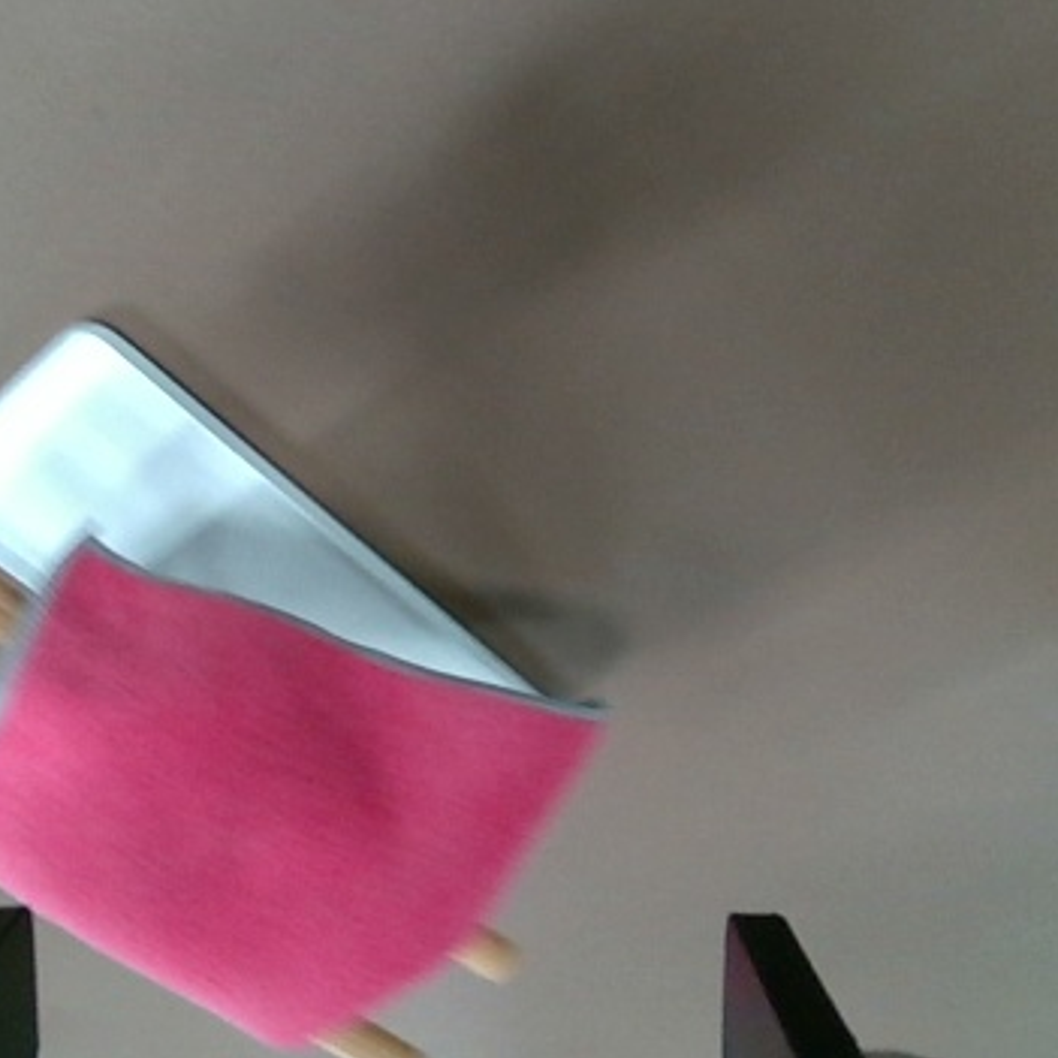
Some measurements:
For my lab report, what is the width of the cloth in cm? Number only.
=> 11.4
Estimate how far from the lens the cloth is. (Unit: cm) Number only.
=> 34.7
